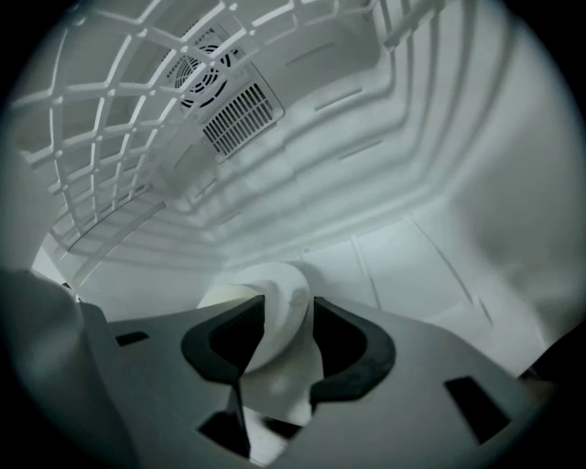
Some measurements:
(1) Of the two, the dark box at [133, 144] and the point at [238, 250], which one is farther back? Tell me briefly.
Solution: I can't answer that: there isn't a dark box in the photo.
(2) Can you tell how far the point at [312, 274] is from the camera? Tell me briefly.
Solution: It's 14.0 cm away.
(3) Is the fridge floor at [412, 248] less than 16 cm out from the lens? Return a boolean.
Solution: true
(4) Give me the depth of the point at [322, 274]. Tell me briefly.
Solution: The point at [322, 274] sits about 13.3 cm away.
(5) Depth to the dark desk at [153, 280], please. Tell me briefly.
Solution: This image doesn't seem to have a dark desk in it.
